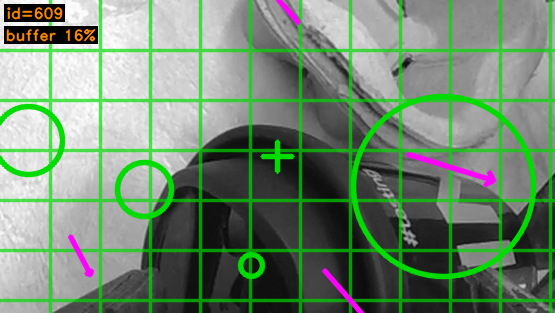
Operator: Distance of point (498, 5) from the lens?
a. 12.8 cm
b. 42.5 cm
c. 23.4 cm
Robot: c
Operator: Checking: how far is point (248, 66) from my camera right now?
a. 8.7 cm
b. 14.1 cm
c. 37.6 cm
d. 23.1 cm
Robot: d
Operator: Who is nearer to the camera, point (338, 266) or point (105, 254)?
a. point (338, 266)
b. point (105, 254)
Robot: a
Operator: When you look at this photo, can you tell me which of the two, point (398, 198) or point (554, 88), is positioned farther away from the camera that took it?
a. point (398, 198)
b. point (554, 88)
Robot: b
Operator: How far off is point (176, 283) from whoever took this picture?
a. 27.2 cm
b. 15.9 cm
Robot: b
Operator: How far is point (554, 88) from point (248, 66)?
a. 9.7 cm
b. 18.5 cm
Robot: b
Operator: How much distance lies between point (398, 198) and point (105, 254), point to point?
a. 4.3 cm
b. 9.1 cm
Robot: b
